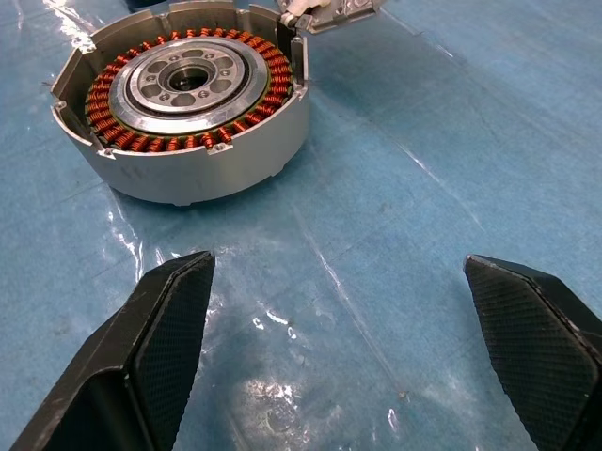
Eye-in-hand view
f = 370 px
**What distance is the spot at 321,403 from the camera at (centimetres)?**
Maybe 10.3 centimeters.

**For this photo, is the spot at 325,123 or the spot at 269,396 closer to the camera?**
The spot at 269,396, it seems.

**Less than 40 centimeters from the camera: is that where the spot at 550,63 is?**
yes

